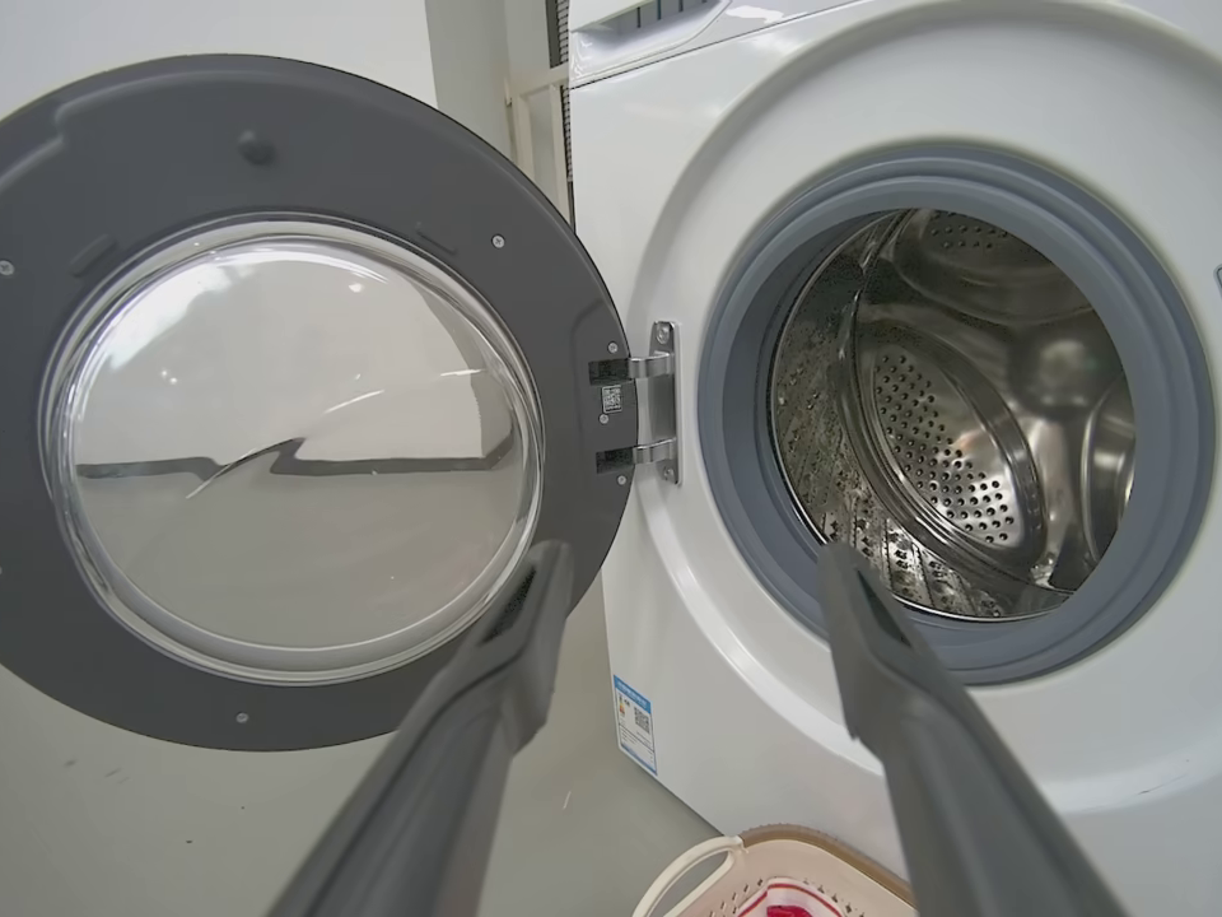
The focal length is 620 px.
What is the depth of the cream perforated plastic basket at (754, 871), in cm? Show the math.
Physical size: about 17.7 cm
Opposite edges: (663, 871), (887, 871)
Size in pixels = 887 - 663 = 224 px
Distance = focal length * physical size / size in pixels = 620 * 17.7 / 224 = 49.0 cm
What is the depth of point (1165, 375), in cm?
28.6
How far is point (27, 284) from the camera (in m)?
0.327
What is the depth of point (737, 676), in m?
0.557
